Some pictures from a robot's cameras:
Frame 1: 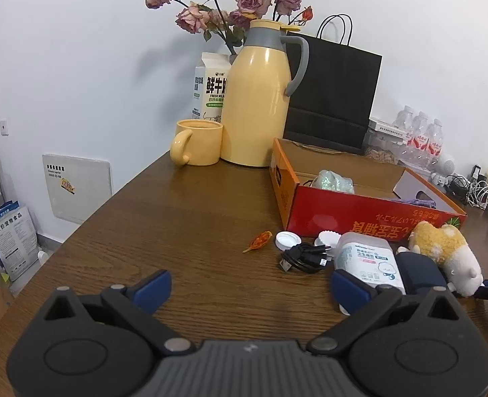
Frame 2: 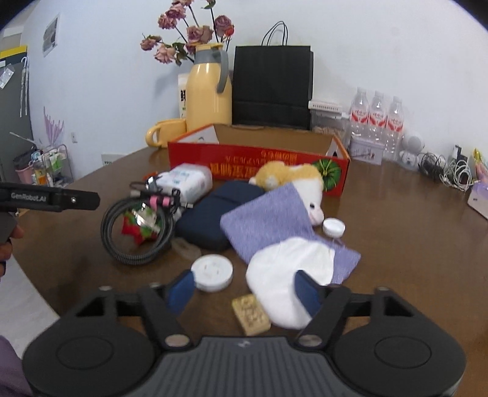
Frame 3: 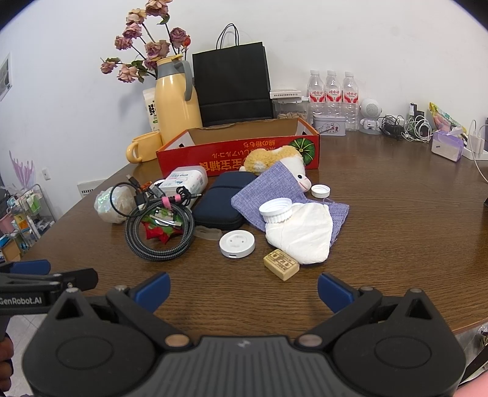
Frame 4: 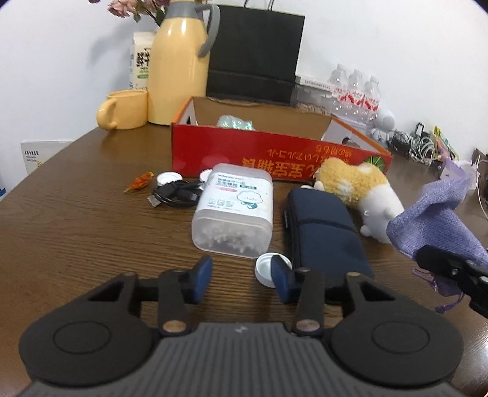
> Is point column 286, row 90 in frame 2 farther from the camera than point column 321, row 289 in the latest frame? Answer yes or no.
yes
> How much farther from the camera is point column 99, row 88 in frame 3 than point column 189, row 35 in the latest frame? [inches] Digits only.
17.5
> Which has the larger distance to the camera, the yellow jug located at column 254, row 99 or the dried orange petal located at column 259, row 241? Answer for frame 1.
yellow jug
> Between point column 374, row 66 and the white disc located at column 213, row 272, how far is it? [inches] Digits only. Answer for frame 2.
31.3
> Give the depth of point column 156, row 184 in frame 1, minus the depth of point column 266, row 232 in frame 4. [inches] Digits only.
8.6
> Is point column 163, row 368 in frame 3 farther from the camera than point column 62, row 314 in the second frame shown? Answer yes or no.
no
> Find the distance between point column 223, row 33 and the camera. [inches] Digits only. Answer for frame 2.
20.2
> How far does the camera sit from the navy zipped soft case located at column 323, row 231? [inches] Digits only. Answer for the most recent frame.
7.4
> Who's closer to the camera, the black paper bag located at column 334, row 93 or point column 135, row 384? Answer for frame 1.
point column 135, row 384
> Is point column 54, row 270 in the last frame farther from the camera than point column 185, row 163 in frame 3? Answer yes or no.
no
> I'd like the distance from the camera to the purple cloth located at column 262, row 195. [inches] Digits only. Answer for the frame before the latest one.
12.0
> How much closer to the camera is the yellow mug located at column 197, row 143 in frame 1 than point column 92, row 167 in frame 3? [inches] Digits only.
23.9
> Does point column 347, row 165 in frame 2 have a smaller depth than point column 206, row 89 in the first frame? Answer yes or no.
yes
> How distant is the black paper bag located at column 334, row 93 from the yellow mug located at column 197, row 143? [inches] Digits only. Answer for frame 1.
14.7
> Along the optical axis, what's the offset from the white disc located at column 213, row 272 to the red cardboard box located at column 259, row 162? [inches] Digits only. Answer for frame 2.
6.4
